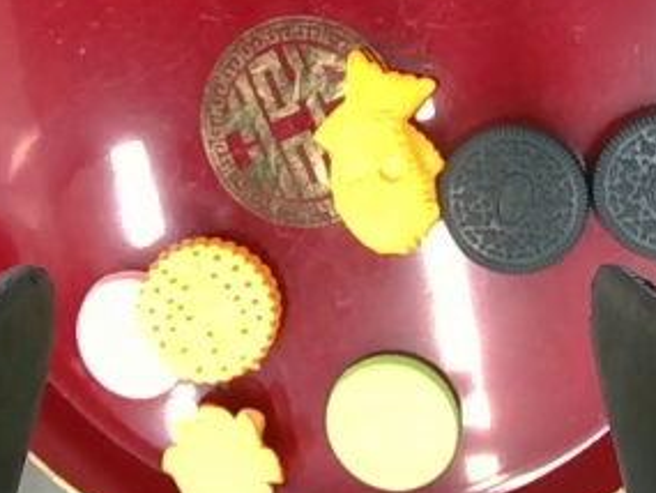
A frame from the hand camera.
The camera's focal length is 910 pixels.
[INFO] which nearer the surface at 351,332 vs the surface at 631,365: the surface at 631,365
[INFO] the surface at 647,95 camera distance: 10.5 inches
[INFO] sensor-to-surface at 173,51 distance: 12.0 inches
